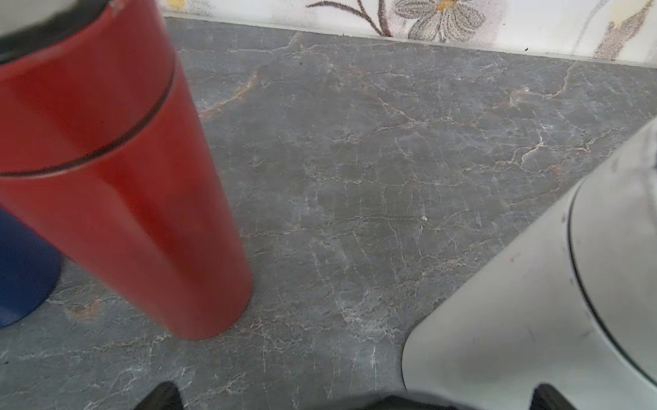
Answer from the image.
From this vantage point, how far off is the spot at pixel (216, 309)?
22.8 cm
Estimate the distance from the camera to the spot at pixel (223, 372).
25.4 cm
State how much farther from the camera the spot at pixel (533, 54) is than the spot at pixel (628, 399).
31.8 cm
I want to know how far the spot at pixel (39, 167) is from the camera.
9.5 cm
